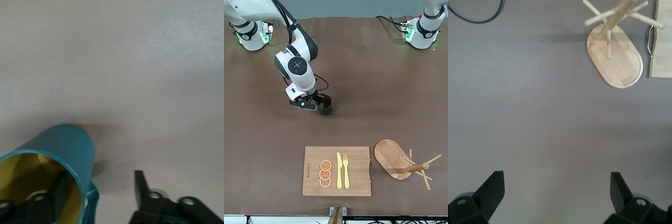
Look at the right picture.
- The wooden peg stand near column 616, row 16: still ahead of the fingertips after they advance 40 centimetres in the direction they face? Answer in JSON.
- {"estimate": false}
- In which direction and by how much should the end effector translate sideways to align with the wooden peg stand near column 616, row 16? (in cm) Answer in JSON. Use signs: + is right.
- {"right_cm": 11.0}
